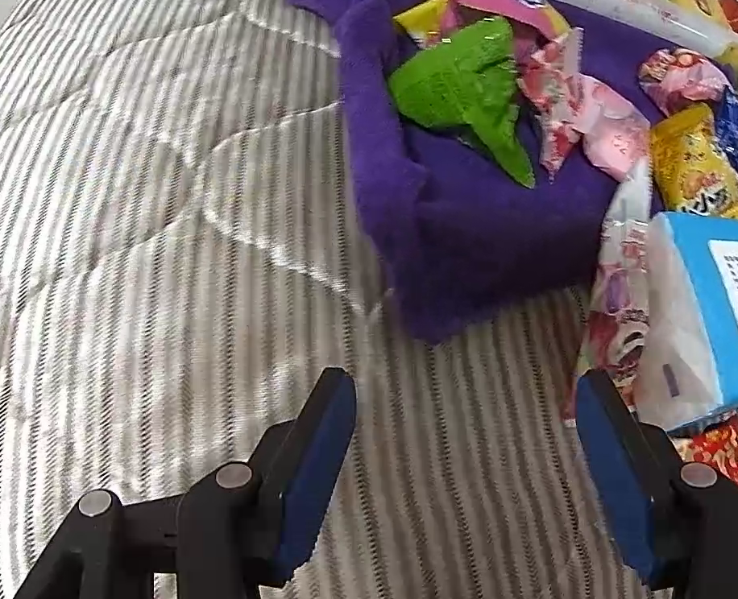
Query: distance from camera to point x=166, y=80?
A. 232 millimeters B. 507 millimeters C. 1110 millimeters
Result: A.
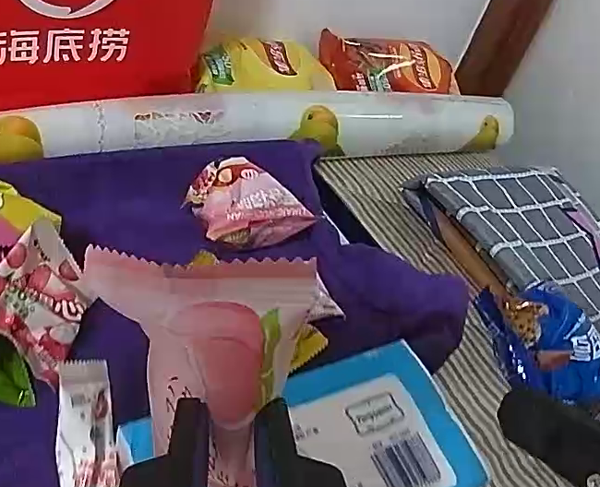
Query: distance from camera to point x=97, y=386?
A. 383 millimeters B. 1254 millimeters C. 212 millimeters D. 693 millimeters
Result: C.
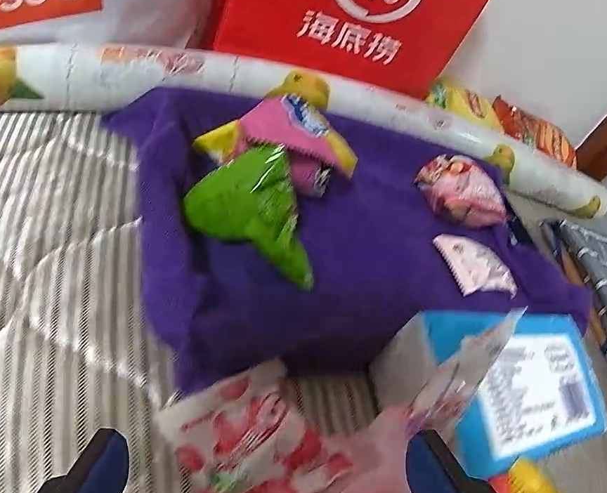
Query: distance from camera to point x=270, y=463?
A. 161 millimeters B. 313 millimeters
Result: A.
